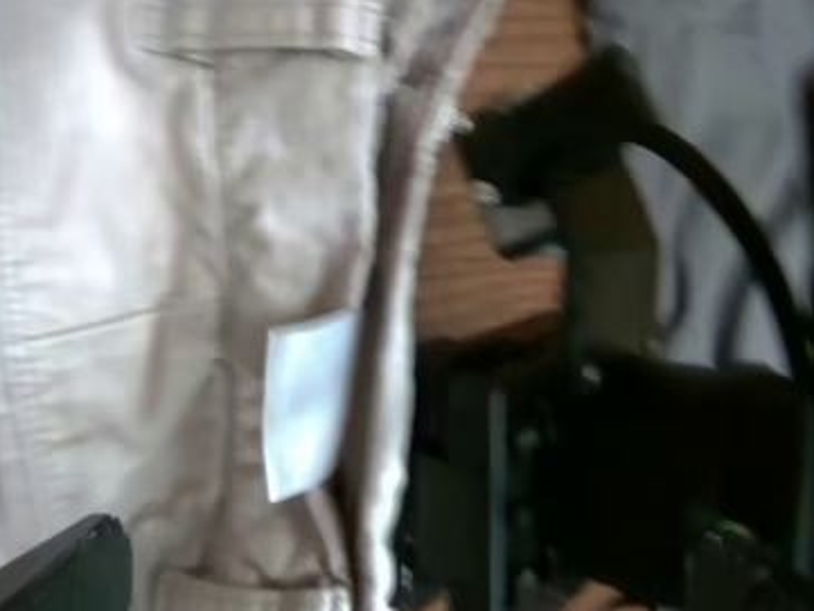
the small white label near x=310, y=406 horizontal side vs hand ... left
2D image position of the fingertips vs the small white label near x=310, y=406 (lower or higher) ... lower
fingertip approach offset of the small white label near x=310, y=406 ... 93 millimeters
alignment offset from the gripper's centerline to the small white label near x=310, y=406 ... left by 28 millimeters and down by 40 millimeters
